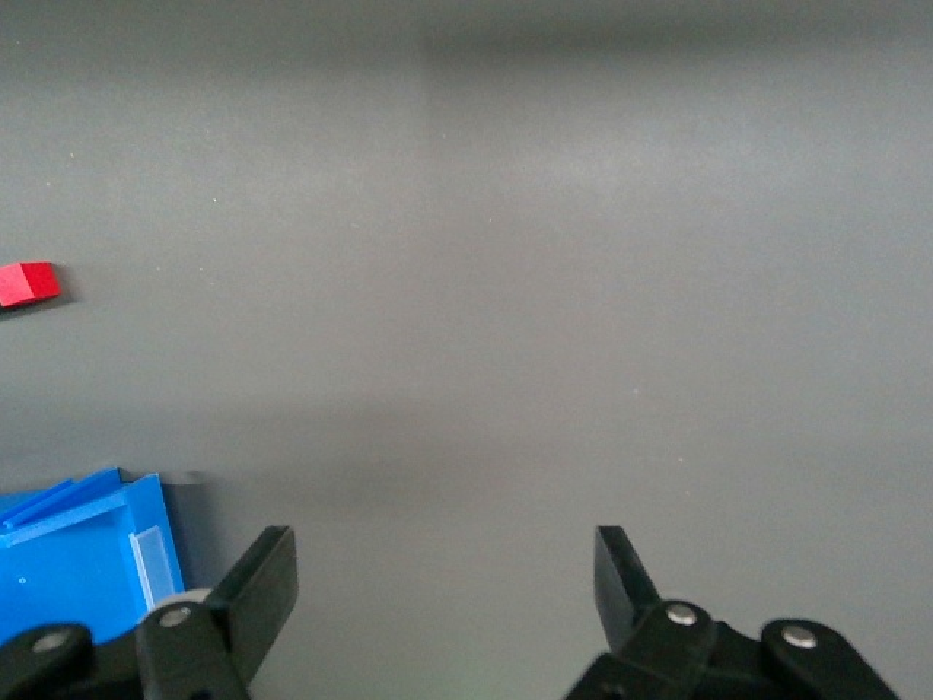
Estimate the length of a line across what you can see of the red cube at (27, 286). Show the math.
Physical size ~ 3.9 cm
Edge pixels: (22, 263), (32, 303)
Size in the image = sqrt((32 - 22)**2 + (303 - 263)**2) = 41 px
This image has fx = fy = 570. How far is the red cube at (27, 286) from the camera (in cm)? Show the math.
Depth = focal length * physical size / size in the image = 570 * 3.9 / 41 = 54.2 cm
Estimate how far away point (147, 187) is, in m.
0.553
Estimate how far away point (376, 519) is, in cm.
60.7
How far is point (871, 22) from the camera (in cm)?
49.0
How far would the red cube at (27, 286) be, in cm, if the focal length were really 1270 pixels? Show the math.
Depth = focal length * physical size / size in the image = 1270 * 3.9 / 41 = 120.8 cm
